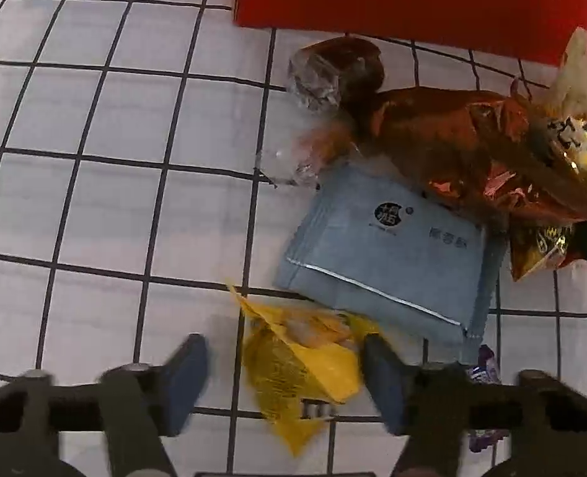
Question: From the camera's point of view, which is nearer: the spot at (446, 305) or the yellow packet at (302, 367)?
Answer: The yellow packet at (302, 367).

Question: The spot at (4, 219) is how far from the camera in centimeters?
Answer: 16.3 cm.

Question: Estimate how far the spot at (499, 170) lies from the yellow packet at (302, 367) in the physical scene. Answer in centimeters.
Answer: 8.7 cm.

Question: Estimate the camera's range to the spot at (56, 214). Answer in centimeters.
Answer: 16.9 cm.

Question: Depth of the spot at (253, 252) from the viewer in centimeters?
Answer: 18.1 cm.

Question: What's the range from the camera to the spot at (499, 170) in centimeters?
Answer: 13.9 cm.

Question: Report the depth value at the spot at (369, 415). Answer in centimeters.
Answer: 17.1 cm.

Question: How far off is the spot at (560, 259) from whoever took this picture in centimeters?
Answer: 17.6 cm.

